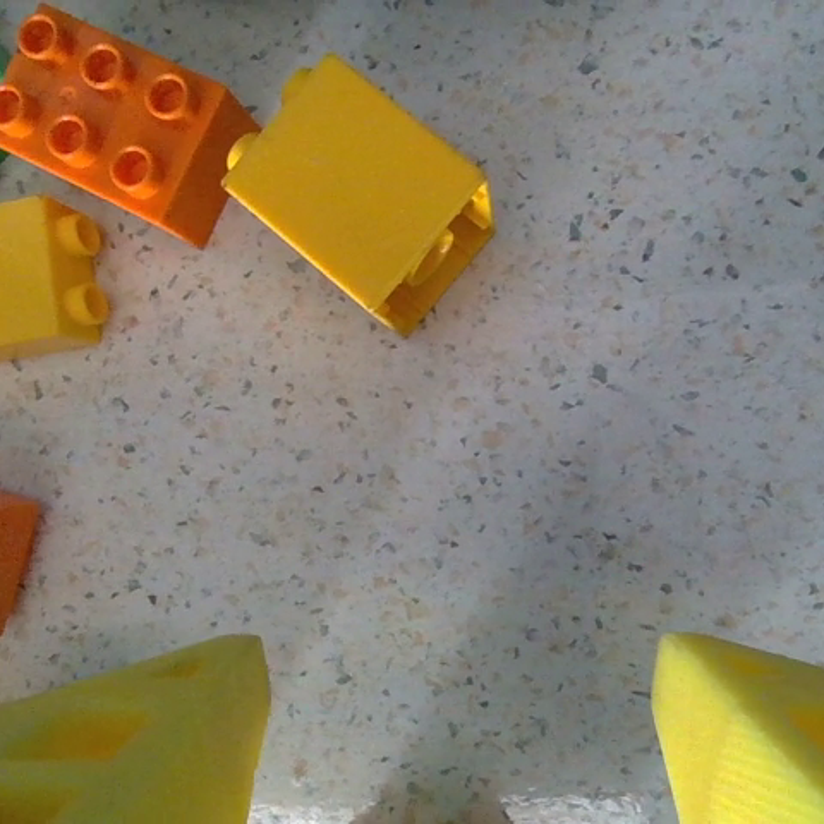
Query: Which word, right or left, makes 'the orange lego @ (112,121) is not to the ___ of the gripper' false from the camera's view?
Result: Left.
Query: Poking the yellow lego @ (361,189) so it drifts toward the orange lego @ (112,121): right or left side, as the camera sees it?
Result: Right.
